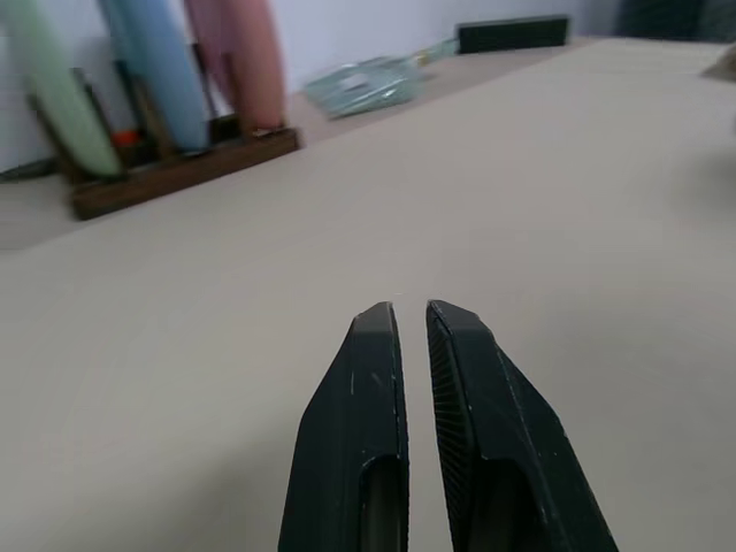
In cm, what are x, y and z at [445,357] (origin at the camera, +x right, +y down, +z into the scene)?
(1.3, 1.3, 7.5)

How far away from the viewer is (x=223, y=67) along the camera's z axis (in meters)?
0.40

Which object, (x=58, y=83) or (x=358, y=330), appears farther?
(x=58, y=83)

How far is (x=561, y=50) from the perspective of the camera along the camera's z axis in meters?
0.69

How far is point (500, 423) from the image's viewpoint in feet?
0.20

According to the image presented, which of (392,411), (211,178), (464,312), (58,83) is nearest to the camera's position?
(392,411)

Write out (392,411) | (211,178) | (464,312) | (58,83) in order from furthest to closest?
(211,178) > (58,83) > (464,312) > (392,411)

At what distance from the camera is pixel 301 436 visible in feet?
0.21

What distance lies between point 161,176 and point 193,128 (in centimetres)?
5.0

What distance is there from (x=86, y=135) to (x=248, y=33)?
149 mm

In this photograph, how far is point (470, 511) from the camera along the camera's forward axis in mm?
63

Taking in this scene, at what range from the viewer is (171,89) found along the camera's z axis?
1.165 ft

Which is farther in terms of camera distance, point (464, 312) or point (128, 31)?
point (128, 31)

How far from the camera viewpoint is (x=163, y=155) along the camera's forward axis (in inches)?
16.07

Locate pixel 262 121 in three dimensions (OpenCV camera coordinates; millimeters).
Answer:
(-100, -148, 428)

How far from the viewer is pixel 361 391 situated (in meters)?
0.07

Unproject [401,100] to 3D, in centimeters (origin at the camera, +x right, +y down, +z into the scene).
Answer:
(4.0, -21.0, 53.7)

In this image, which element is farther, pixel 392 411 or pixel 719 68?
pixel 719 68

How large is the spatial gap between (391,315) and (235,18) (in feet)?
1.18

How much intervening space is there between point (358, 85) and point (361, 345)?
1.755 feet

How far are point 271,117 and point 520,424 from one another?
418 millimetres

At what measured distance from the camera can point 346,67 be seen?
2.041 feet

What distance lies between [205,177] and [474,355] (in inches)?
15.22
